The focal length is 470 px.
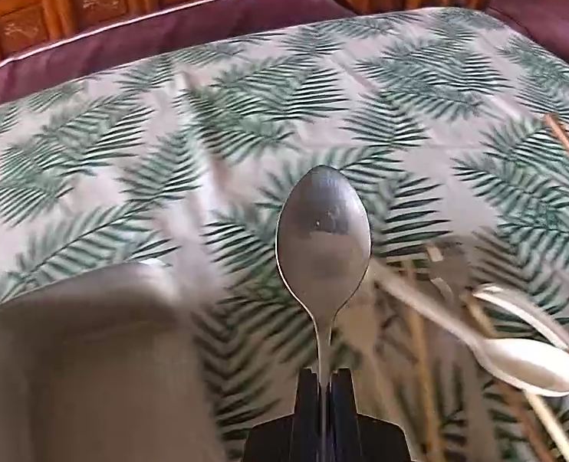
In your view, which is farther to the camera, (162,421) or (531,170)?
(531,170)

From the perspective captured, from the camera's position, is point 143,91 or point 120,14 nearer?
point 143,91

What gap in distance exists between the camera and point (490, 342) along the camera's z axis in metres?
0.249

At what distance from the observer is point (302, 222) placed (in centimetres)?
15.9

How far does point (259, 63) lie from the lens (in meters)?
0.531

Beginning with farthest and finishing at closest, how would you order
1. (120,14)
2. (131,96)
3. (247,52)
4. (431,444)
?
1. (120,14)
2. (247,52)
3. (131,96)
4. (431,444)

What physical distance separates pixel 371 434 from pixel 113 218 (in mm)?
311

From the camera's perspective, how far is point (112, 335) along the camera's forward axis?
273 millimetres

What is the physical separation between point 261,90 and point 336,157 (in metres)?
0.146

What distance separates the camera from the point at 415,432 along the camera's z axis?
22.1 cm

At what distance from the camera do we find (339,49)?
54.8cm

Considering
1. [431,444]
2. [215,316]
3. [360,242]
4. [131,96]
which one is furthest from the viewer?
[131,96]

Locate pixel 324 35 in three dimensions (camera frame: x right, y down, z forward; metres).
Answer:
(0.049, -0.258, 0.583)

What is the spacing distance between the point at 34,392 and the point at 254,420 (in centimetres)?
13.6

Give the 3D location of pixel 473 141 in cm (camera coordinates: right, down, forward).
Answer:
(17.1, -8.4, 40.2)

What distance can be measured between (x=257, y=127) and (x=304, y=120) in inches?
1.77

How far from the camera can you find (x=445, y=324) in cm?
26.3

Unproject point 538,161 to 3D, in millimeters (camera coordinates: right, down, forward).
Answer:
(226, -66, 377)

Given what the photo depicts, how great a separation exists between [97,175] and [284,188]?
0.568 feet

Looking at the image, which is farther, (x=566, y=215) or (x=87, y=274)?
(x=566, y=215)

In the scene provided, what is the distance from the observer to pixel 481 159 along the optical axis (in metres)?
0.381

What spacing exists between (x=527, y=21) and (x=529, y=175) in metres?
0.719

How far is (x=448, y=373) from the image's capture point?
0.245 meters
